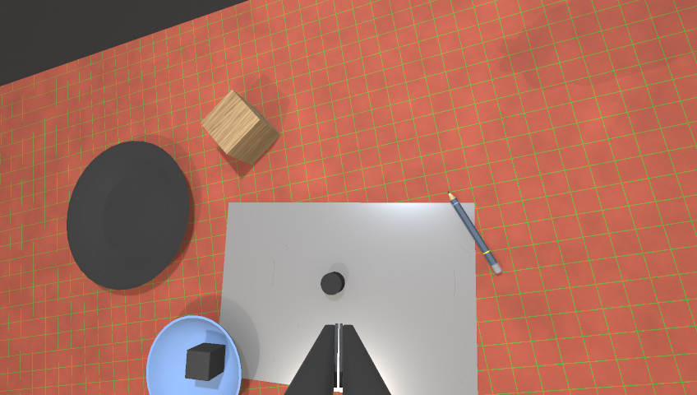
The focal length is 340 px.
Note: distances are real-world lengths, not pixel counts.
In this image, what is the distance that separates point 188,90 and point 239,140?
0.179 metres

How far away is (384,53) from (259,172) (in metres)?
0.236

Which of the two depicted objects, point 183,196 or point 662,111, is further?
point 183,196

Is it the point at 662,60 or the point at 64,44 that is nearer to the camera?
the point at 662,60

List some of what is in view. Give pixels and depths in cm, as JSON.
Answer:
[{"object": "cube", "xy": [205, 361], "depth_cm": 41.2}, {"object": "bowl", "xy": [174, 359], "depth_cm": 45.4}, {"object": "pencil", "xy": [475, 234], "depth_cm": 38.8}, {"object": "block", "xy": [240, 128], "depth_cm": 42.0}, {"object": "plate", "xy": [127, 215], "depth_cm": 51.1}, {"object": "cap", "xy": [332, 283], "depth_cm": 40.9}]

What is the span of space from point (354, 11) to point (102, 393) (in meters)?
0.656

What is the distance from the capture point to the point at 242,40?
50.9 centimetres

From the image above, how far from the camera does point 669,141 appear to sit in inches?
14.25

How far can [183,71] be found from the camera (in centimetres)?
52.7

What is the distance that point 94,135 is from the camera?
553 mm

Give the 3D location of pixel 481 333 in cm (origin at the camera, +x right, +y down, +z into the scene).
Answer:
(15.0, 15.4, 38.0)

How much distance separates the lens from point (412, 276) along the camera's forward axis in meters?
0.405

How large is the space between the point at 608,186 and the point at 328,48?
1.268 feet

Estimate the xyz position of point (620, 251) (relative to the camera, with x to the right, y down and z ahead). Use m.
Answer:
(0.291, 0.058, 0.359)

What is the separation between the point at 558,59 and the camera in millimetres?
399

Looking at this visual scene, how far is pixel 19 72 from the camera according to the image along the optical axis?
65.24 inches

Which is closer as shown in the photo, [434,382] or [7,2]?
[434,382]

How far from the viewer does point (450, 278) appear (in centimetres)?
39.5
